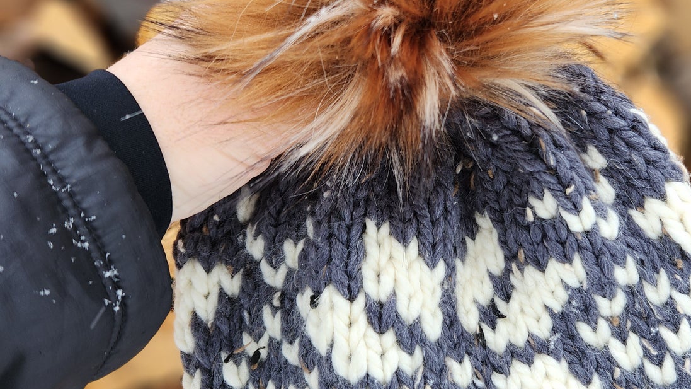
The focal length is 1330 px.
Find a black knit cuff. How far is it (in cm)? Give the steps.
Position in the image: (126, 137)
Edges: (87, 74), (170, 220)
Span in the image = √((170 − 87)² + (220 − 74)²) = 168 px
Real span ≈ 6.1 cm
Distance = focal length × real span ÷ span in the image = 1330 × 6.1 ÷ 168 = 48.3 cm
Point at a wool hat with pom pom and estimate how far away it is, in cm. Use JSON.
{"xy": [437, 225], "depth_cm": 49.3}
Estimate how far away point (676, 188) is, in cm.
51.2
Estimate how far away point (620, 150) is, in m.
0.513
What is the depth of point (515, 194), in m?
0.501
